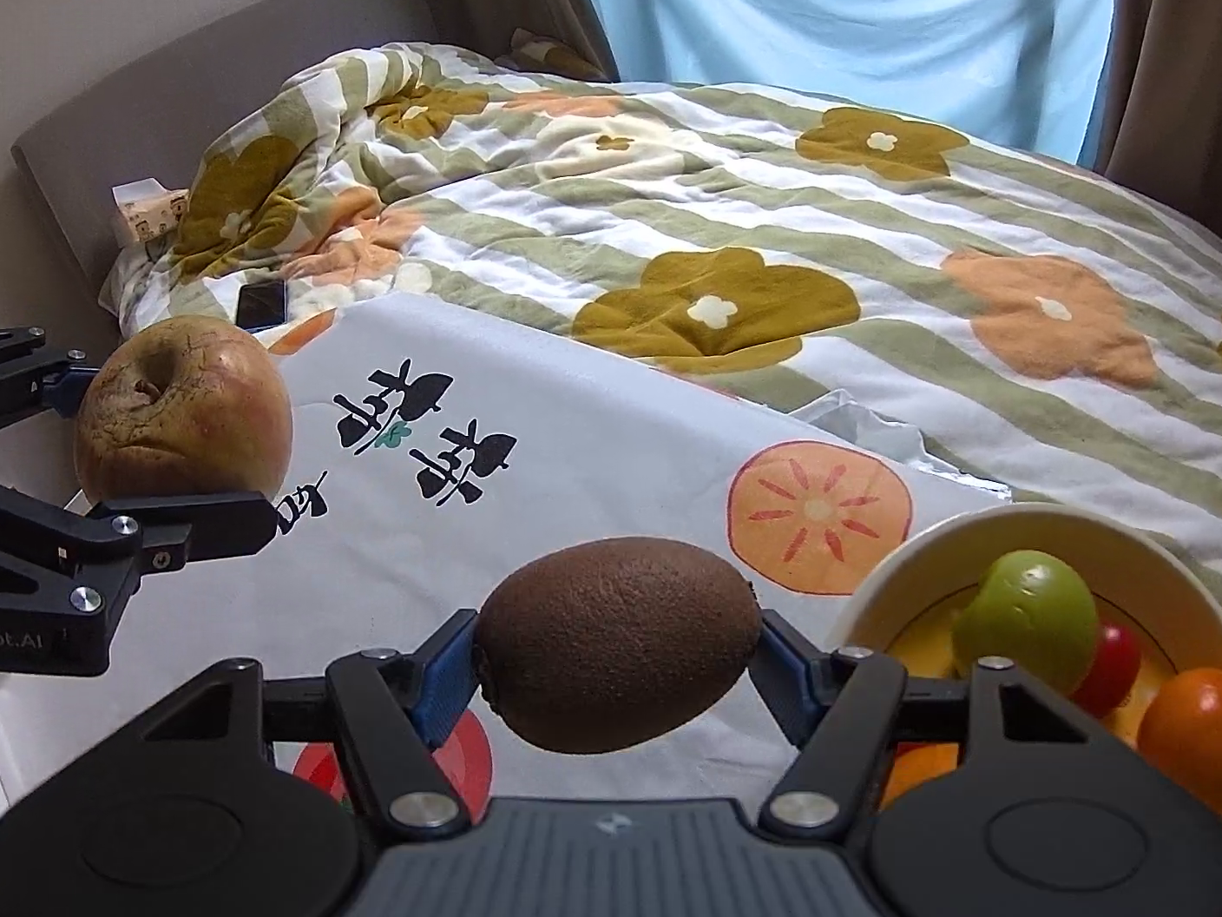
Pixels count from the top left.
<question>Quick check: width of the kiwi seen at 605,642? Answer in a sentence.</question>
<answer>I'd say 0.056 metres.</answer>
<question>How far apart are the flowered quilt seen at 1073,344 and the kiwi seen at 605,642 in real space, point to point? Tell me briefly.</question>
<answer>roughly 0.724 metres</answer>
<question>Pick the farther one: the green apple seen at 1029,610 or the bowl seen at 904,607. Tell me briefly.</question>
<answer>Farther: the bowl</answer>
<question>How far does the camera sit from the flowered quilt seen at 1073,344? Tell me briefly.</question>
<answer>Looks like 0.584 metres.</answer>
